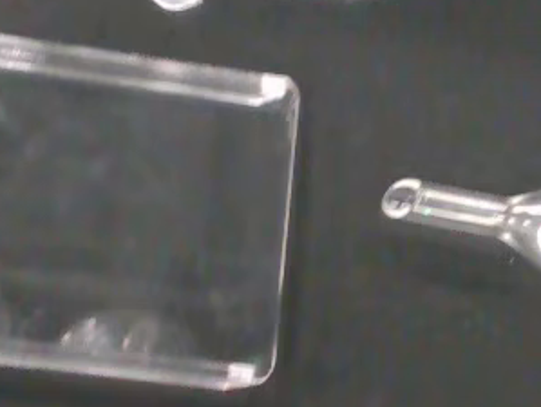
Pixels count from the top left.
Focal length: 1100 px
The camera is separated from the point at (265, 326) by 12.4 inches.
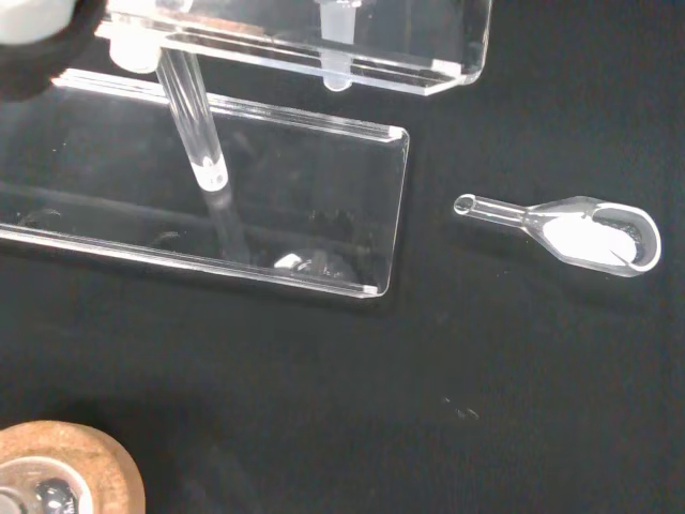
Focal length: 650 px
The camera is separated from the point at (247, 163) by 13.7 inches.
